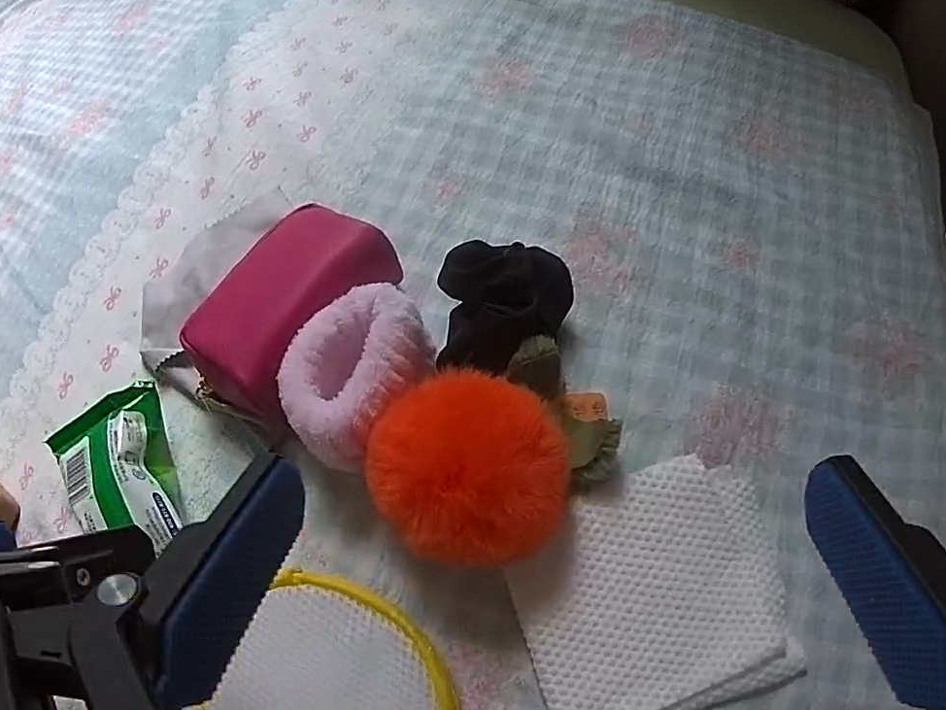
Operator: How far away does the pink scrunchie at pixel (362, 350) sit from the point where this was shot? Use centimetres.
Robot: Approx. 23.4 cm
Operator: How far away does the orange pompom sit from the point where this was shot? Use centimetres.
Robot: Approx. 18.9 cm
Operator: How far away does the green packet sit from the point where this was shot? Use centimetres.
Robot: Approx. 20.4 cm
Operator: How far away does the black scrunchie at pixel (513, 292) sit from the point where this was shot? Use centimetres.
Robot: Approx. 24.7 cm
Operator: What gripper opening do I need for the orange pompom? Use centimetres.
Robot: Approx. 7.2 cm
